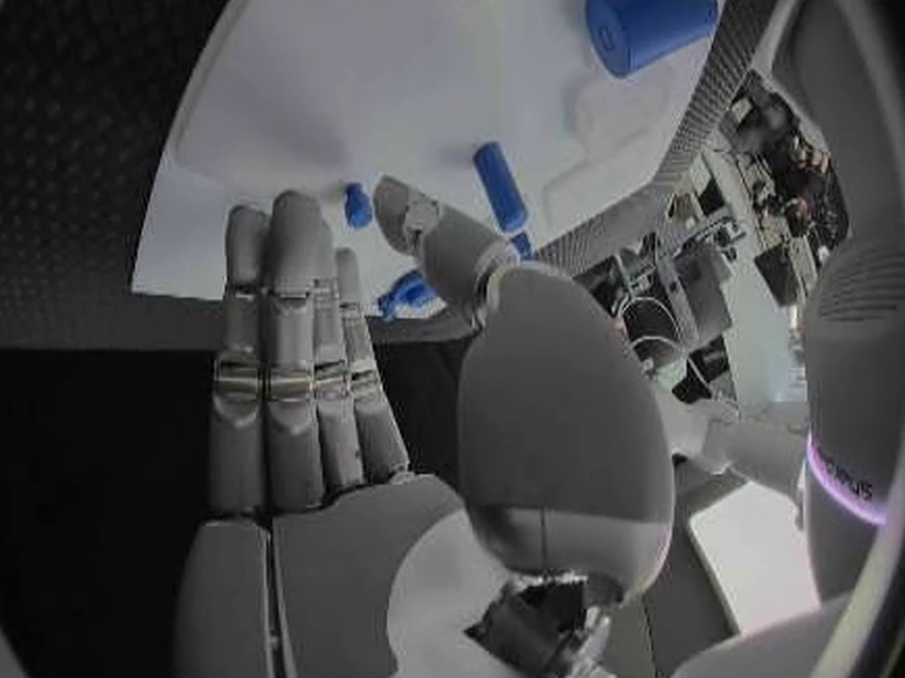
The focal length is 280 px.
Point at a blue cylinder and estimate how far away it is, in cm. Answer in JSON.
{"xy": [489, 161], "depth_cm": 13.2}
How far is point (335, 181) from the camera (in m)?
0.128
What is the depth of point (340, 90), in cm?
9.2
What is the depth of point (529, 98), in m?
0.127
